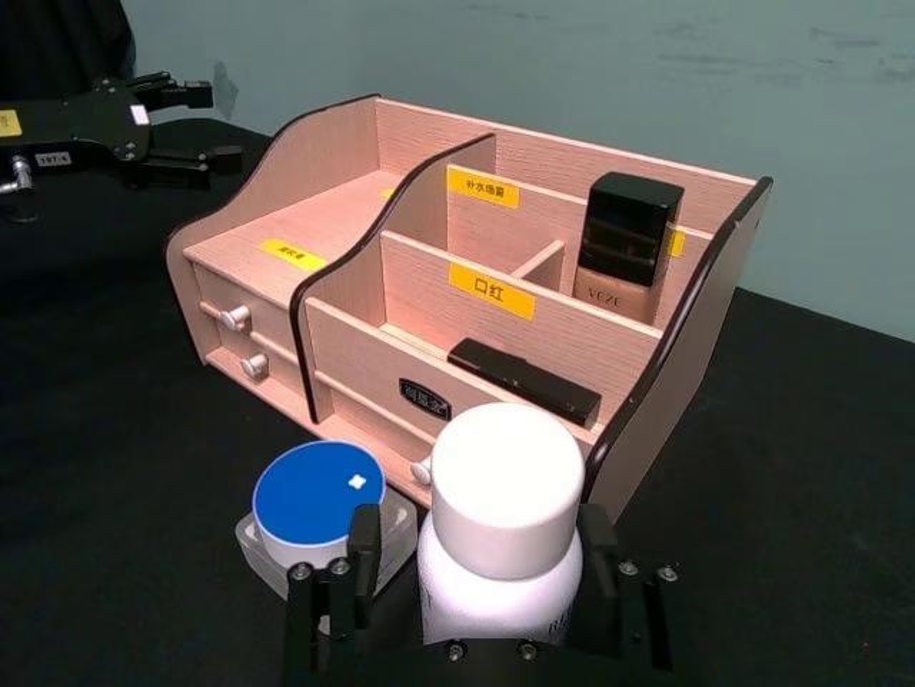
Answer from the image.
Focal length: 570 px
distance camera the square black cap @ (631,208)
It's 24.3 cm away.

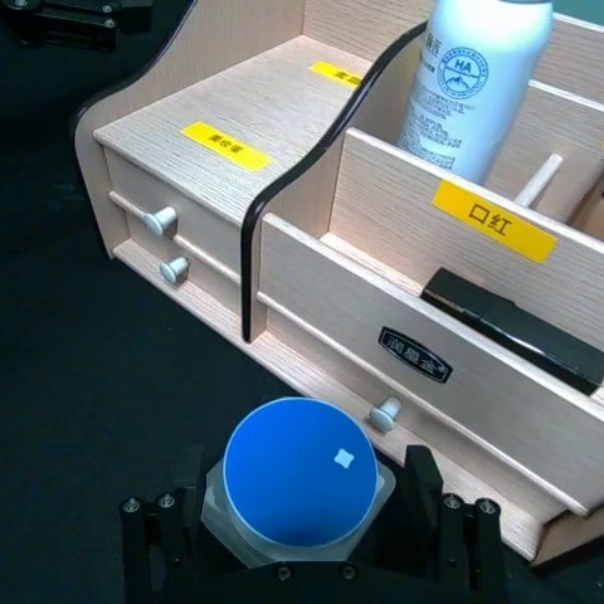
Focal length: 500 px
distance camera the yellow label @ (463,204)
It's 20.0 cm away.

